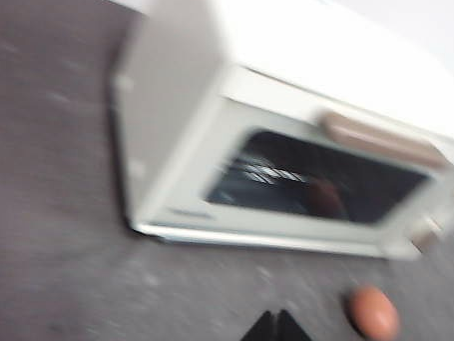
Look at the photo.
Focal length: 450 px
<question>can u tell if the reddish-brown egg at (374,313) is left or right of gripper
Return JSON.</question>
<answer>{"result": "right"}</answer>
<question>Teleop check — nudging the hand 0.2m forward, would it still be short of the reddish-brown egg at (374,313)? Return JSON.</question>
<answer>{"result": true}</answer>
